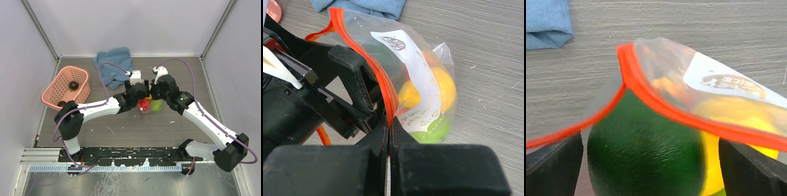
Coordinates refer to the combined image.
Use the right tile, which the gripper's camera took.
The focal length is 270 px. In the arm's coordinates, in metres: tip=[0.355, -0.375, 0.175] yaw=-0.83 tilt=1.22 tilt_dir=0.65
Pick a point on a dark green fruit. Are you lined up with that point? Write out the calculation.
Dark green fruit: at (645, 162)
Where the gripper would land if lowered vertically: (649, 138)
Offset right in the image ~ -0.005 m
Offset up in the image ~ -0.014 m
Image right, in the arm's axes = (cos(yaw), sin(yaw)) = (cos(-0.83), sin(-0.83)) = (0.675, -0.738)
Image up, in the arm's axes = (-sin(yaw), cos(yaw)) = (0.738, 0.675)
Move = offset right * image right + offset up * image up = -0.005 * (0.675, -0.738) + (-0.014) * (0.738, 0.675) = (-0.014, -0.006) m
Target = tip + move = (0.355, -0.375) + (-0.014, -0.006) = (0.341, -0.381) m
Length of the move = sqrt((-0.014)**2 + (-0.006)**2) = 0.015 m
Lined up (within 0.02 m)? 0.015 < 0.02, so yes
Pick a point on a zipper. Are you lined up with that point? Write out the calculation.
Zipper: at (667, 107)
Where the gripper would land if lowered vertically: (649, 138)
Offset right in the image ~ 0.006 m
Offset up in the image ~ 0.014 m
Image right, in the arm's axes = (cos(yaw), sin(yaw)) = (cos(-0.83), sin(-0.83)) = (0.675, -0.738)
Image up, in the arm's axes = (-sin(yaw), cos(yaw)) = (0.738, 0.675)
Move = offset right * image right + offset up * image up = 0.006 * (0.675, -0.738) + 0.014 * (0.738, 0.675) = (0.014, 0.005) m
Target = tip + move = (0.355, -0.375) + (0.014, 0.005) = (0.369, -0.370) m
Length of the move = sqrt(0.014**2 + 0.005**2) = 0.015 m
Lined up (within 0.02 m)? 0.015 < 0.02, so yes
